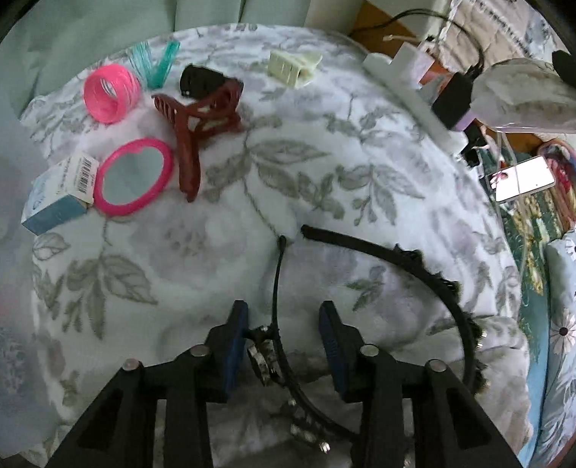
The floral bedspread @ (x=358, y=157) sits 17.9 cm from the camera.
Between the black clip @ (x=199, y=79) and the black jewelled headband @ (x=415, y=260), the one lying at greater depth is the black clip.
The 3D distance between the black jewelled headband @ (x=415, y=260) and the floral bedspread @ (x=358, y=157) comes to 9.4 cm.
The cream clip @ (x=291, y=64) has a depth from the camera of 18.9 cm.
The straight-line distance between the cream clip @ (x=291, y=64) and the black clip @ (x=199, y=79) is 9.1 cm.
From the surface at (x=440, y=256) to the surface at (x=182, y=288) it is 18.2 cm.
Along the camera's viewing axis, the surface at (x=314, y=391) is 9.1 cm out.
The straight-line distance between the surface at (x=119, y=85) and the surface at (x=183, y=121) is 9.6 cm.
